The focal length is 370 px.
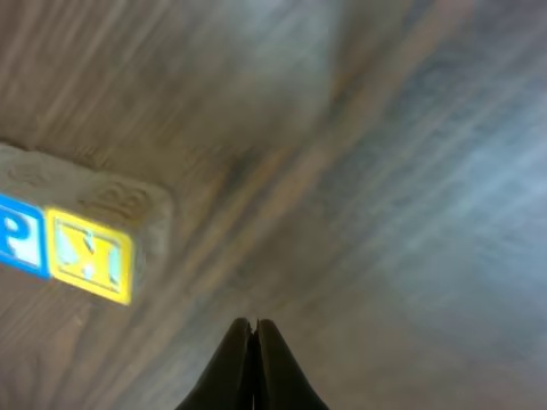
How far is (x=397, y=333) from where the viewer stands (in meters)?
0.144

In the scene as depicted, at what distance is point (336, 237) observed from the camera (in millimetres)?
129

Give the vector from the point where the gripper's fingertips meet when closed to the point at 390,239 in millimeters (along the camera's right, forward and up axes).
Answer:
(44, 31, 23)

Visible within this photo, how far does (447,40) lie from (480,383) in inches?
5.04

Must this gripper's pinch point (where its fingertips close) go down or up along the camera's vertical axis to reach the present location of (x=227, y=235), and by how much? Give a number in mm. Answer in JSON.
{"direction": "up", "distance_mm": 23}

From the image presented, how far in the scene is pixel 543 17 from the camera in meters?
0.090

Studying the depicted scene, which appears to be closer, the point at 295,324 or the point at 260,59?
the point at 260,59

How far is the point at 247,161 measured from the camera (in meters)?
0.122

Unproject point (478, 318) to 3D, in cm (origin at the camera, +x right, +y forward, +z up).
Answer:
(7.2, 13.3, -4.0)

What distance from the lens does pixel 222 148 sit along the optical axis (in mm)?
121

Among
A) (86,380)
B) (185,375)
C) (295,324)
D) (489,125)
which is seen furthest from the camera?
(86,380)

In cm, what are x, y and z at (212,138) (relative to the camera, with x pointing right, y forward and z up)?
(-2.0, 12.0, 2.2)

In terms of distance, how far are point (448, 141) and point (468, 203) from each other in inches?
0.83

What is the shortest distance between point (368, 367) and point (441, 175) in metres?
0.088

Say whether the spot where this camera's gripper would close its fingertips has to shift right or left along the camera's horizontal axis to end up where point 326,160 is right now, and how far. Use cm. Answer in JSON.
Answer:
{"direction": "right", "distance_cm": 2.2}

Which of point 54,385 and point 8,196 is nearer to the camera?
point 8,196

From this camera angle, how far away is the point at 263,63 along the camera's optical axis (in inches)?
4.17

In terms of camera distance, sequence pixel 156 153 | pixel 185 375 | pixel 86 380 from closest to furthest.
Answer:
pixel 156 153 → pixel 185 375 → pixel 86 380

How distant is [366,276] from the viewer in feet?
0.441

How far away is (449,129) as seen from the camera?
10.5cm

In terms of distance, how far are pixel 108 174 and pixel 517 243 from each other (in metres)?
0.139

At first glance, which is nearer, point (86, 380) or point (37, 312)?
point (37, 312)

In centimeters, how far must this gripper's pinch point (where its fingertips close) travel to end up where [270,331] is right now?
1.4

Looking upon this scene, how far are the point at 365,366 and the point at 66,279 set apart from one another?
121mm

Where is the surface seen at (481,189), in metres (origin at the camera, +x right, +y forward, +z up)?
(0.061, 0.112, 0.005)

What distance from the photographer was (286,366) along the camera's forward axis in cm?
6.8

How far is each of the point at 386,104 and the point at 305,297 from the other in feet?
0.255
